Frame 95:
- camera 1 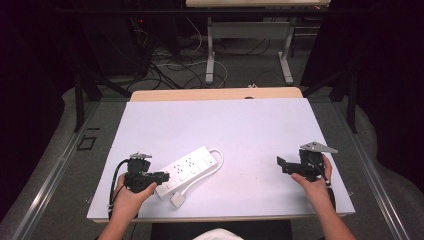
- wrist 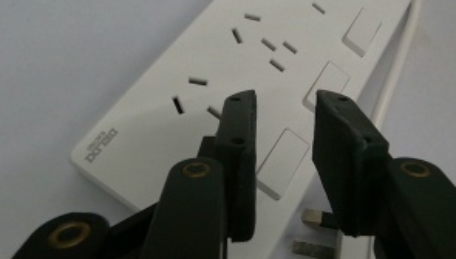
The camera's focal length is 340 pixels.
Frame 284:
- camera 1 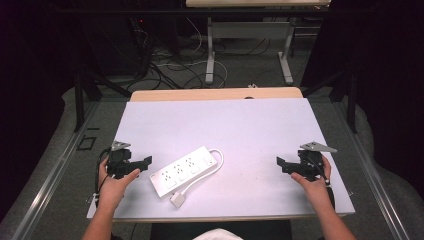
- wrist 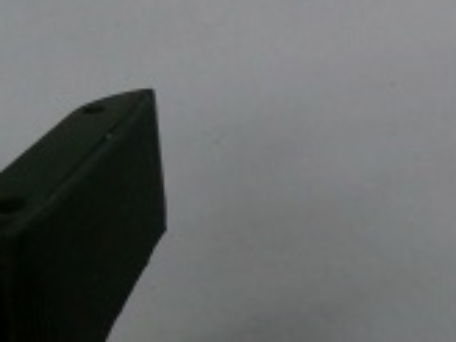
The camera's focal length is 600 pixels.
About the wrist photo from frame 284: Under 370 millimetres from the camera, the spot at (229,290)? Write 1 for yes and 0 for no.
1
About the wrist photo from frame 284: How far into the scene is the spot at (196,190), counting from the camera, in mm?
161
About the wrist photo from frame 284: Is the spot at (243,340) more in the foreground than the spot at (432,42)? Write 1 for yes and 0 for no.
1
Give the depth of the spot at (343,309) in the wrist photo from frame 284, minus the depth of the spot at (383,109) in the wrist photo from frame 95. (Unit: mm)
-29
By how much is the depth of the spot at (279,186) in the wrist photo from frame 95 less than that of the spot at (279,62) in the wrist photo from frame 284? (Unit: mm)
30
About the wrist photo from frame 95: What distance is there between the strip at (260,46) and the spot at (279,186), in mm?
67
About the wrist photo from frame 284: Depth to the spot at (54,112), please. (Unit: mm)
174
